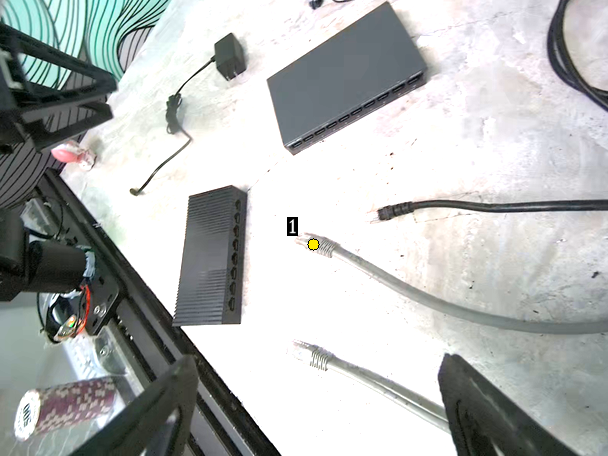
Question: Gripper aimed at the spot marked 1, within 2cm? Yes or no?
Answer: no

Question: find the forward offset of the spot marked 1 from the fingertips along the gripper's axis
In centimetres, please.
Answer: 15.3cm

